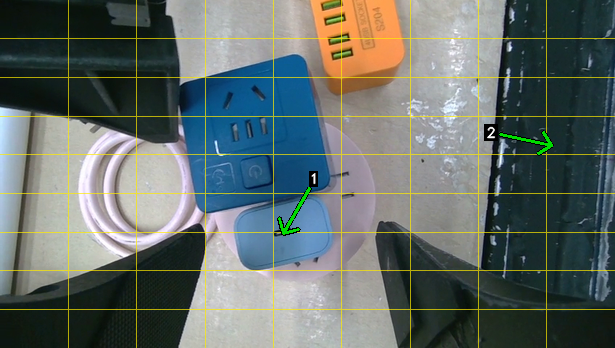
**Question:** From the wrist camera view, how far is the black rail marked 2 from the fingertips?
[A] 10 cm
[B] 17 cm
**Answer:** B

